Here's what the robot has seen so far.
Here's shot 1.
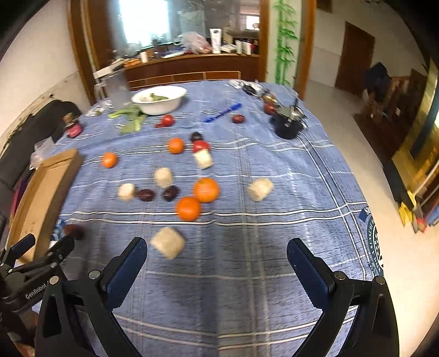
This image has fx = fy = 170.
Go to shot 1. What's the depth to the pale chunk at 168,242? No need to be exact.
It's roughly 18 cm from the lens.
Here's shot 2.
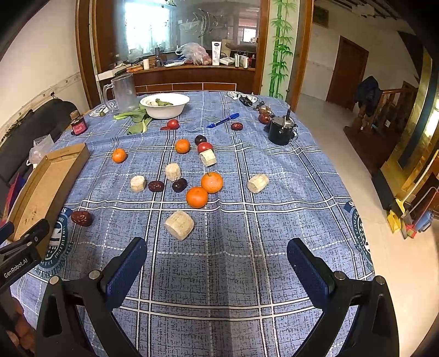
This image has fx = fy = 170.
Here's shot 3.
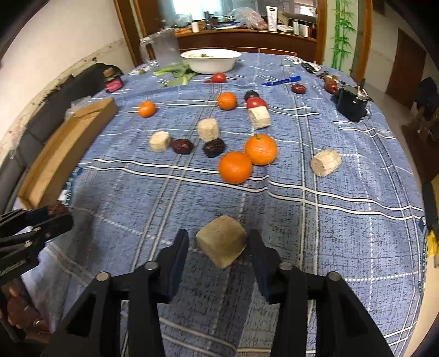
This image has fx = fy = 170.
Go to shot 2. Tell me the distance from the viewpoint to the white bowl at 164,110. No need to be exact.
It's 41 cm away.
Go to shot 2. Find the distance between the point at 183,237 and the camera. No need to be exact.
21 cm.
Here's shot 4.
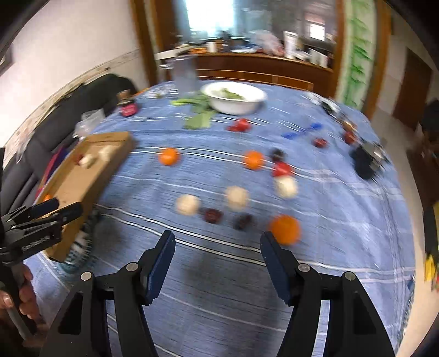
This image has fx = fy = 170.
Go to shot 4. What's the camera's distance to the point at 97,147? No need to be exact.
The point at 97,147 sits about 37 cm away.
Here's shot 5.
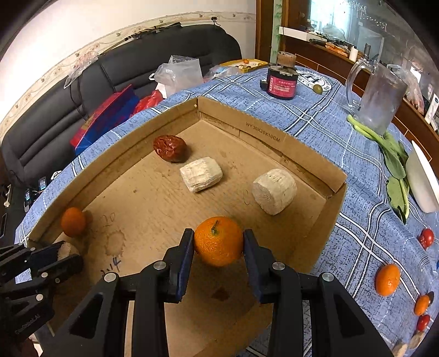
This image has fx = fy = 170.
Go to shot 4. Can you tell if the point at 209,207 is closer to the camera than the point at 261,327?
No.
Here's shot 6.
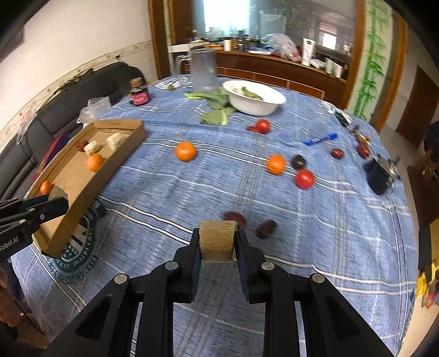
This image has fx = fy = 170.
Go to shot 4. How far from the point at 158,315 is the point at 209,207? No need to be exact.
16 cm
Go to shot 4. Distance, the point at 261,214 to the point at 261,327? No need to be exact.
About 14 cm apart.
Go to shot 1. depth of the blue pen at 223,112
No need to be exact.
Approximately 39 cm.
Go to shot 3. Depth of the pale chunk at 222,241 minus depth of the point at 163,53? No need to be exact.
Looks like -26 cm.
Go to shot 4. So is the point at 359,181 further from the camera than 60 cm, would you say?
No.
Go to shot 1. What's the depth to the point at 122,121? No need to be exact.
Somewhere near 42 cm.
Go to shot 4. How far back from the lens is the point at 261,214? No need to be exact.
Looks like 22 cm.
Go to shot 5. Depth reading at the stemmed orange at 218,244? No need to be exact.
Depth: 10 cm.
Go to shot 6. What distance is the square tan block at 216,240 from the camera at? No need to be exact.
Roughly 10 cm from the viewpoint.
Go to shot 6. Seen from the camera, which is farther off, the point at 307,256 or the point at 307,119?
Probably the point at 307,119.
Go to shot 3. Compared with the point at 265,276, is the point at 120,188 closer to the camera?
No.
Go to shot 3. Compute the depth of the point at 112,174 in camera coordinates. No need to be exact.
Roughly 20 cm.
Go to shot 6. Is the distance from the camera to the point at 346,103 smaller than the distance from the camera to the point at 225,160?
No.
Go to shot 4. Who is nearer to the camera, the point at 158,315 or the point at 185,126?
The point at 158,315 is closer.
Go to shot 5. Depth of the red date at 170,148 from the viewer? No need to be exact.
I'd estimate 16 cm.
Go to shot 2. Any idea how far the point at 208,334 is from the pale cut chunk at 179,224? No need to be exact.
roughly 14 cm
